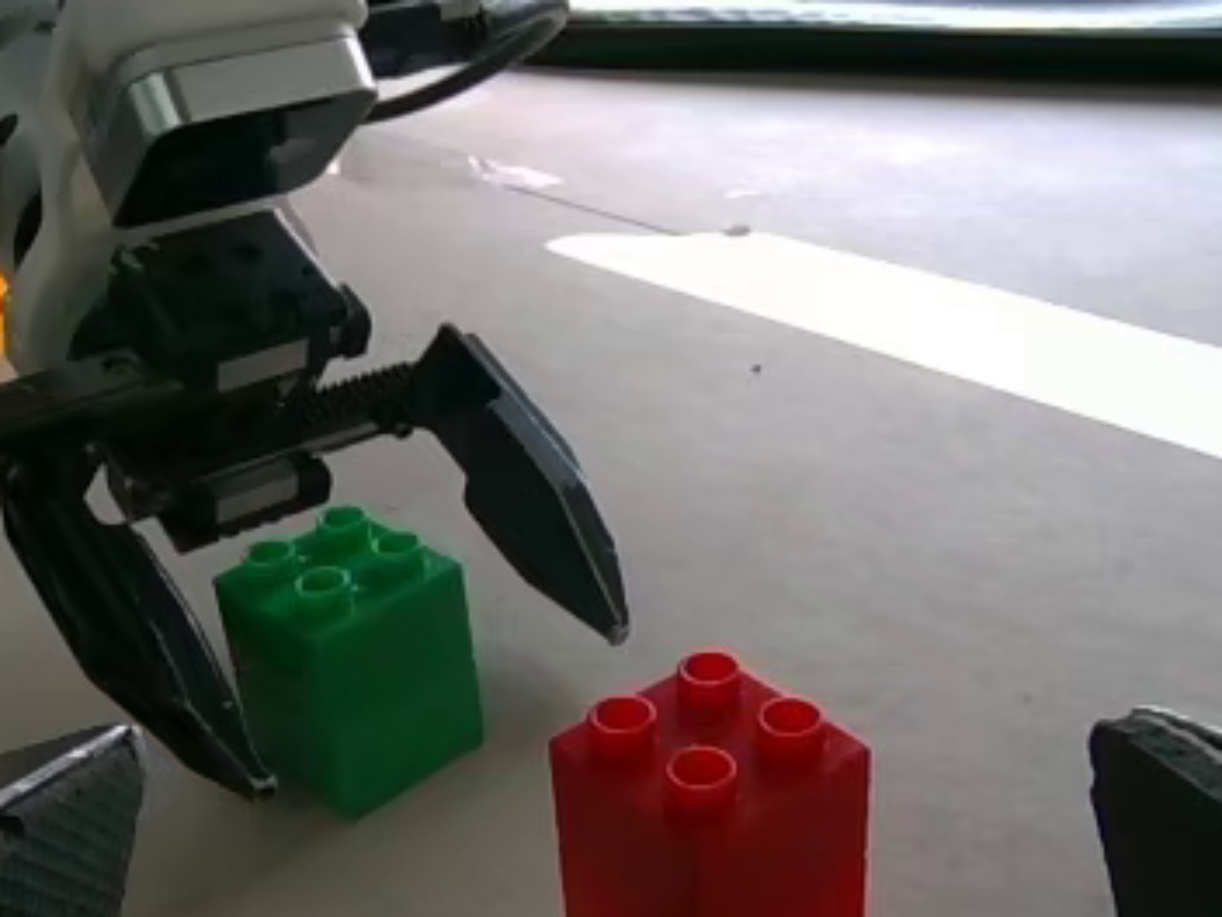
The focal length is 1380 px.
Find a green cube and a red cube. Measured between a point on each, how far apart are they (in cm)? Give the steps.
Green cube: pixel (341, 613), depth ≈ 22.1 cm
Red cube: pixel (713, 800), depth ≈ 16.6 cm
Offset in the image plane ≈ 5.6 cm
Depth offset = 22.1 - 16.6 = 5.5 cm
Straight-line distance = √(offset in the image plane² + depth offset²) = √(5.6² + 5.5²) = 7.8 cm
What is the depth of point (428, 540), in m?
0.310
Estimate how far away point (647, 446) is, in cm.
34.0
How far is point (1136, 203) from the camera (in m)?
0.459
